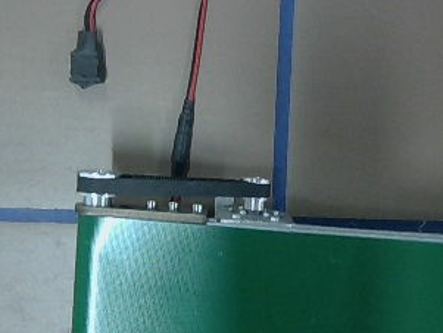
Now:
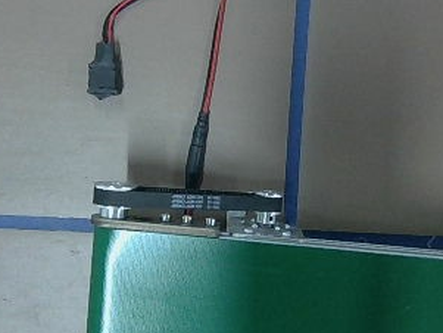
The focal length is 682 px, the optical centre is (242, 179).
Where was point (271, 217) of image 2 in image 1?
[259, 203]
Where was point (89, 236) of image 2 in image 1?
[73, 227]
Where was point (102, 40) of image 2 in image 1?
[83, 28]
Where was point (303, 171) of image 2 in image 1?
[291, 158]
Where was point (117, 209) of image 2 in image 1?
[101, 197]
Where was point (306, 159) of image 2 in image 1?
[294, 146]
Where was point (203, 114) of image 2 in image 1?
[189, 101]
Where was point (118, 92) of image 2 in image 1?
[101, 80]
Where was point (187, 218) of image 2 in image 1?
[173, 205]
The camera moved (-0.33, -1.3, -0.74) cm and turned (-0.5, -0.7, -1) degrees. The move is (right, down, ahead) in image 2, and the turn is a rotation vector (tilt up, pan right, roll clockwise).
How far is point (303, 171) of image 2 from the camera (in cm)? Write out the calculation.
In image 1: (291, 158)
Lens distortion: small
Without the rotation = (291, 158) rotated by (0.5, 0.7, 1) degrees = (300, 153)
Parallax in y = 153 - 171 = -18 px
Pixels from centre = 153 - 179 = -26 px
Depth = (focal length * move down - pixels from centre * move ahead) / parallax = (682 * (-1.3) - (-26) * (-0.74)) / (-18) = (-886.6 - 19.24) / (-18) = -905.84 / (-18) = 50.3 cm
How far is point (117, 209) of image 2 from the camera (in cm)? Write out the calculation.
In image 1: (101, 197)
Lens distortion: small
Without the rotation = (101, 197) rotated by (0.5, 0.7, 1) degrees = (109, 189)
Parallax in y = 189 - 209 = -20 px
Pixels from centre = 189 - 179 = 10 px
Depth = (focal length * move down - pixels from centre * move ahead) / parallax = (682 * (-1.3) - 10 * (-0.74)) / (-20) = (-886.6 - (-7.4)) / (-20) = -879.2 / (-20) = 44.0 cm
